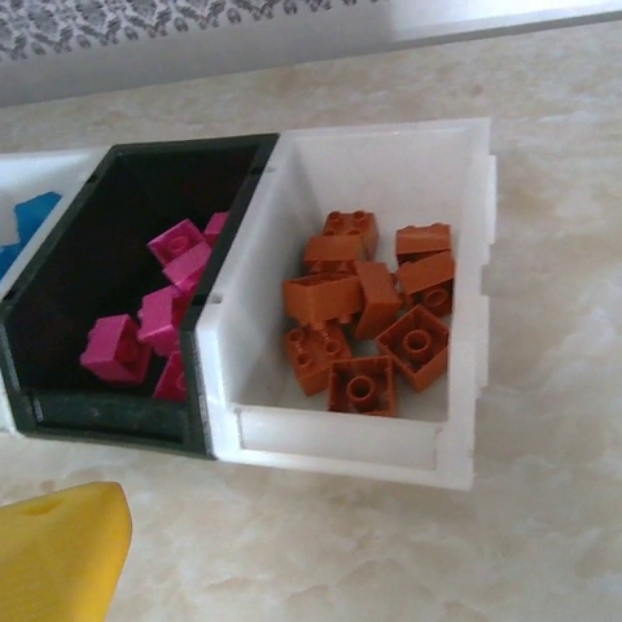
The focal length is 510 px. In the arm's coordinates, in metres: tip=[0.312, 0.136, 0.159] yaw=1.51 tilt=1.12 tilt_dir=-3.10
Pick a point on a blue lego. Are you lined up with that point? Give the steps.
Blue lego: pixel (30, 213)
Where the gripper would land if it went straight down: (456, 616)
Error right in the picture ≈ -0.255 m
Error up in the picture ≈ 0.236 m
Picture right, in the arm's axes = (cos(yaw), sin(yaw)) = (cos(1.51), sin(1.51)) = (0.061, 0.998)
Picture up, in the arm's axes = (-sin(yaw), cos(yaw)) = (-0.998, 0.061)
Move = error right * picture right + error up * picture up = -0.255 * (0.061, 0.998) + 0.236 * (-0.998, 0.061) = (-0.251, -0.240) m
Target = tip + move = (0.312, 0.136) + (-0.251, -0.240) = (0.061, -0.104) m
Length of the move = sqrt((-0.251)^2 + (-0.240)^2) = 0.347 m
Lined up (within 0.02 m)? 0.347 >= 0.02, so no
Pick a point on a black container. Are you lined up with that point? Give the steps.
Black container: pixel (93, 271)
Where the gripper would land if it went straight down: (456, 616)
Error right in the picture ≈ -0.194 m
Error up in the picture ≈ 0.181 m
Picture right, in the arm's axes = (cos(yaw), sin(yaw)) = (cos(1.51), sin(1.51)) = (0.061, 0.998)
Picture up, in the arm's axes = (-sin(yaw), cos(yaw)) = (-0.998, 0.061)
Move = error right * picture right + error up * picture up = -0.194 * (0.061, 0.998) + 0.181 * (-0.998, 0.061) = (-0.192, -0.183) m
Target = tip + move = (0.312, 0.136) + (-0.192, -0.183) = (0.120, -0.047) m
Length of the move = sqrt((-0.192)^2 + (-0.183)^2) = 0.265 m
Lined up (within 0.02 m)? 0.265 >= 0.02, so no
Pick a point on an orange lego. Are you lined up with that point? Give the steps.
Orange lego: pixel (384, 303)
Where the gripper would land if it went straight down: (456, 616)
Error right in the picture ≈ -0.019 m
Error up in the picture ≈ 0.139 m
Picture right, in the arm's axes = (cos(yaw), sin(yaw)) = (cos(1.51), sin(1.51)) = (0.061, 0.998)
Picture up, in the arm's axes = (-sin(yaw), cos(yaw)) = (-0.998, 0.061)
Move = error right * picture right + error up * picture up = -0.019 * (0.061, 0.998) + 0.139 * (-0.998, 0.061) = (-0.140, -0.010) m
Target = tip + move = (0.312, 0.136) + (-0.140, -0.010) = (0.172, 0.126) m
Length of the move = sqrt((-0.140)^2 + (-0.010)^2) = 0.140 m
Lined up (within 0.02 m)? 0.140 >= 0.02, so no
